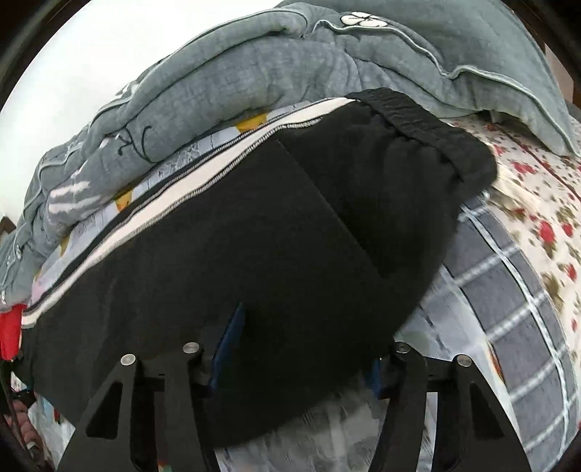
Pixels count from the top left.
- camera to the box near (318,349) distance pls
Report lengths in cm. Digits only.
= Not visible.
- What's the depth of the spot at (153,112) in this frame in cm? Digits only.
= 21.2
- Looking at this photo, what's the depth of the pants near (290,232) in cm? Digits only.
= 12.9
